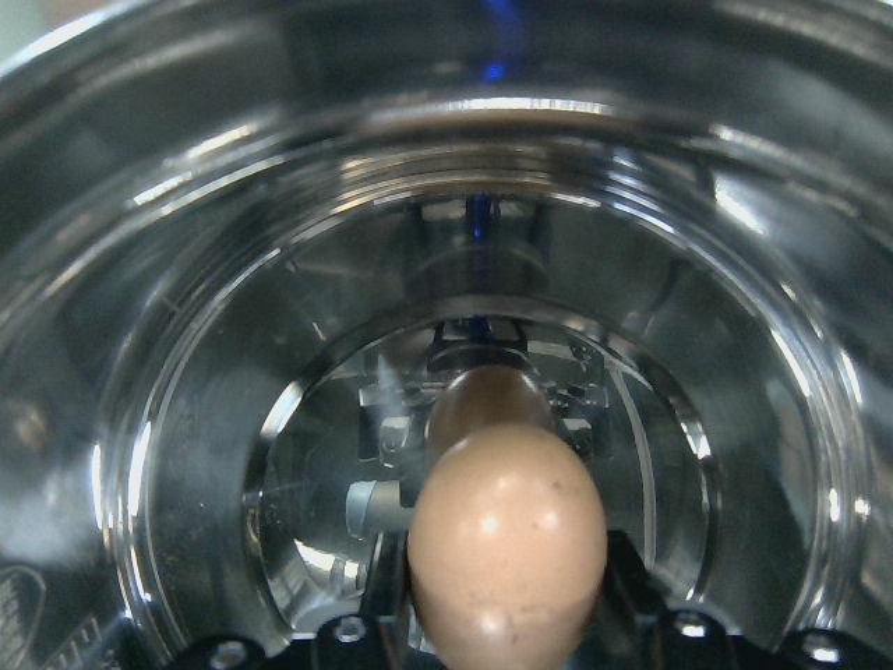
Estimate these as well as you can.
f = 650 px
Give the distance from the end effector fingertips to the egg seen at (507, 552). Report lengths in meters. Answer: About 0.053 meters straight-line.
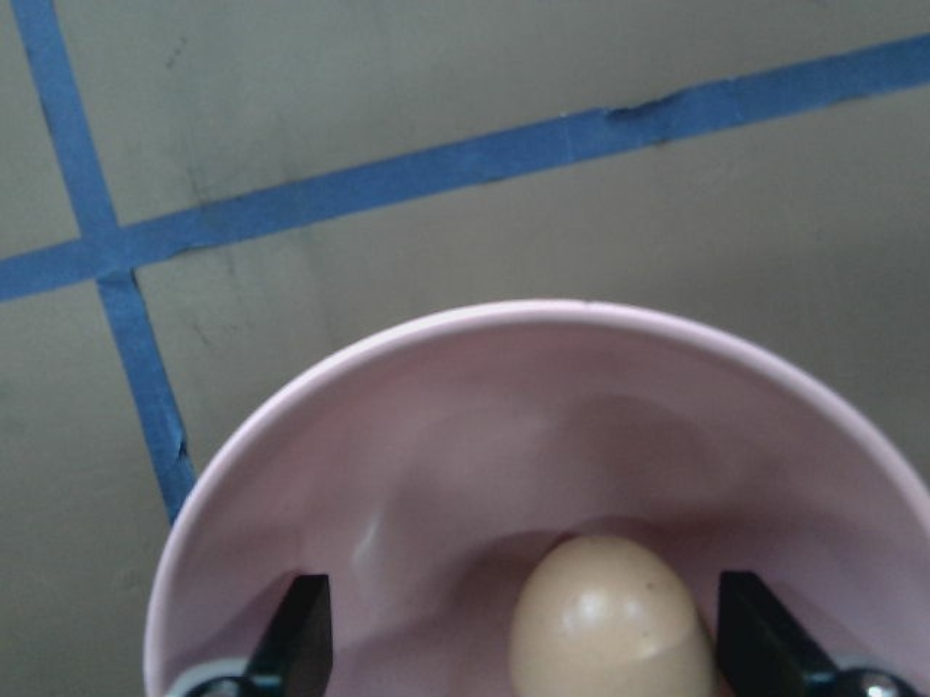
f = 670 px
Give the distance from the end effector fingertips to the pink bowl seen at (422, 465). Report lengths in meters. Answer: About 0.040 meters straight-line.
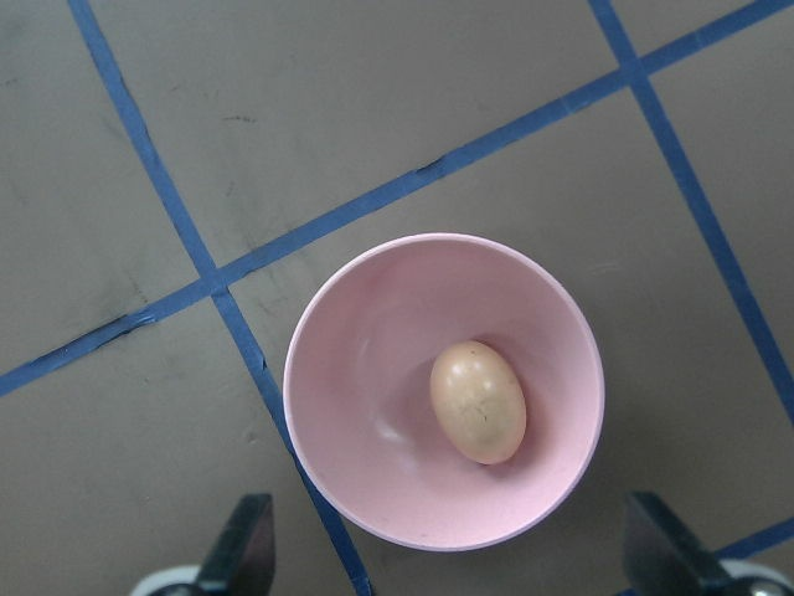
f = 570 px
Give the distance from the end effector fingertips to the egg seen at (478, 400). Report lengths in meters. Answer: About 0.099 meters straight-line.
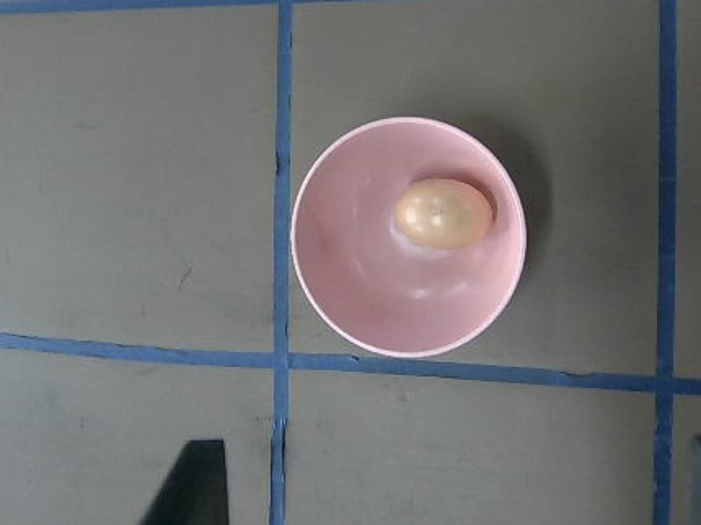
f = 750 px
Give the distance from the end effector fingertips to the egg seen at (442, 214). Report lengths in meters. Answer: About 0.279 meters straight-line.
